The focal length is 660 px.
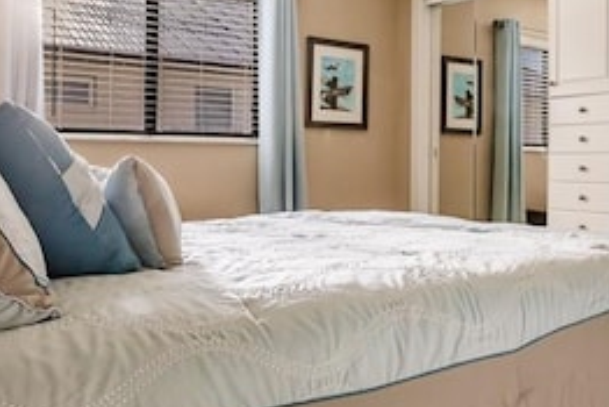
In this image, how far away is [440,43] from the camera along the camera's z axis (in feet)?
14.5

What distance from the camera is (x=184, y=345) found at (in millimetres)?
906

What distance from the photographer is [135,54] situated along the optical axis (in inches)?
151

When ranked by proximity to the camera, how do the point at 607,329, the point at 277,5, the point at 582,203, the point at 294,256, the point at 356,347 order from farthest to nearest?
1. the point at 277,5
2. the point at 582,203
3. the point at 294,256
4. the point at 607,329
5. the point at 356,347

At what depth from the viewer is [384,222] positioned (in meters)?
2.25

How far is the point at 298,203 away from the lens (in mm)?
4070

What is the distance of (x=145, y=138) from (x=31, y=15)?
83 cm

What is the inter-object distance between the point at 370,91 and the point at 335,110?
32cm

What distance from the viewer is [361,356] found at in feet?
3.26

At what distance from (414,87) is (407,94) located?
0.30ft

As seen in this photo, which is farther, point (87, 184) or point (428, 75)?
point (428, 75)

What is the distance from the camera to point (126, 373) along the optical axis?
85 centimetres

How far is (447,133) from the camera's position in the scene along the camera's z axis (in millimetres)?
4417

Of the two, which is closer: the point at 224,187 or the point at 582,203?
the point at 582,203

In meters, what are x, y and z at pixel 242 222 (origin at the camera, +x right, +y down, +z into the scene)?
(-0.20, 0.06, 2.36)

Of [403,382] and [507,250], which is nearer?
[403,382]

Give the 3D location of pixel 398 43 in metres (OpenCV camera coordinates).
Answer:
(0.70, -1.15, 4.64)

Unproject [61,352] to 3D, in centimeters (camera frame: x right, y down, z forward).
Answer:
(-28, 18, 86)

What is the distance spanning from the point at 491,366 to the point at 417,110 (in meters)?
3.52

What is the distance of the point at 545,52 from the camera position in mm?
3673

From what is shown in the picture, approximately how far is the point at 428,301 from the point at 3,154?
788mm

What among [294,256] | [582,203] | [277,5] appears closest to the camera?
[294,256]

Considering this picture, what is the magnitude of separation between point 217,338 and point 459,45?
12.5ft
